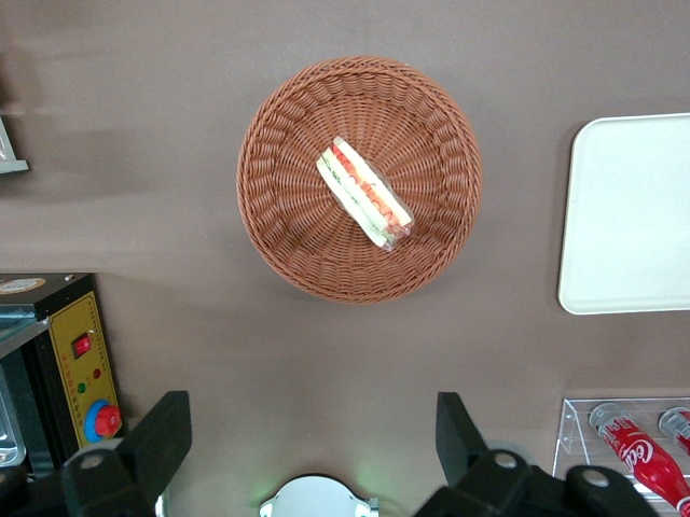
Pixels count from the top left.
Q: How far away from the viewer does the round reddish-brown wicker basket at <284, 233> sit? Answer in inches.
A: The estimated depth of the round reddish-brown wicker basket at <284, 233> from the camera is 21.8 inches.
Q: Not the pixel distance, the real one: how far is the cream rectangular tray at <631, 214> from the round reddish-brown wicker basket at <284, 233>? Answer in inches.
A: Taking depth into account, the cream rectangular tray at <631, 214> and the round reddish-brown wicker basket at <284, 233> are 18.2 inches apart.
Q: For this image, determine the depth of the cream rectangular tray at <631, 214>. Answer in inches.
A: The estimated depth of the cream rectangular tray at <631, 214> from the camera is 21.8 inches.
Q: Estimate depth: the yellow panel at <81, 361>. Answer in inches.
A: The picture puts the yellow panel at <81, 361> at a depth of 22.0 inches.
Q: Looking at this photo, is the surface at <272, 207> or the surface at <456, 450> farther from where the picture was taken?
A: For the surface at <272, 207> versus the surface at <456, 450>, the deeper object is the surface at <272, 207>.
